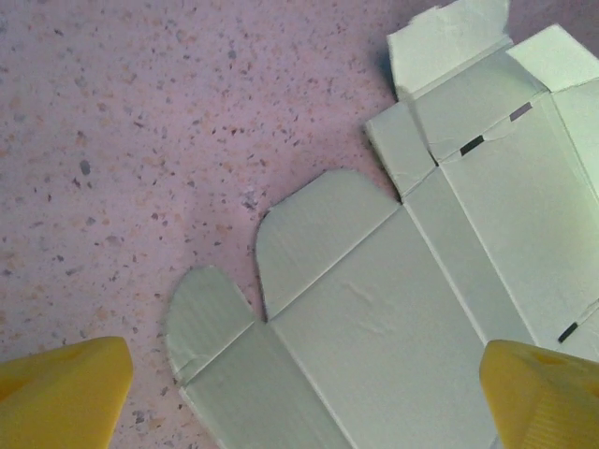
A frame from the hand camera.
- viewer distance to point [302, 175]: 0.177 m
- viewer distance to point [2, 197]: 0.117 m
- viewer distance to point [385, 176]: 0.204 m
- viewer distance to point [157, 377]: 0.129 m
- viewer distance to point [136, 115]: 0.144 m
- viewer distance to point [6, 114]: 0.123 m
